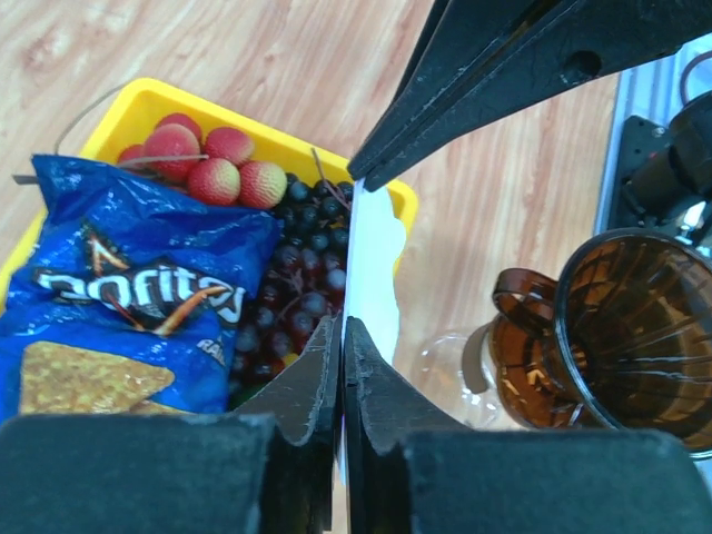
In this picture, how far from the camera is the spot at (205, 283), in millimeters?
291 millimeters

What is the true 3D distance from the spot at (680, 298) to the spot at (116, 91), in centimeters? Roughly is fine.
46 centimeters

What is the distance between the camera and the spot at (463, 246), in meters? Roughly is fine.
0.46 meters

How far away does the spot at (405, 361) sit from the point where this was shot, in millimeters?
406 millimeters

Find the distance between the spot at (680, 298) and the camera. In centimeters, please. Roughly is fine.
25 centimeters

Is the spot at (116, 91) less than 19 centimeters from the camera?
no

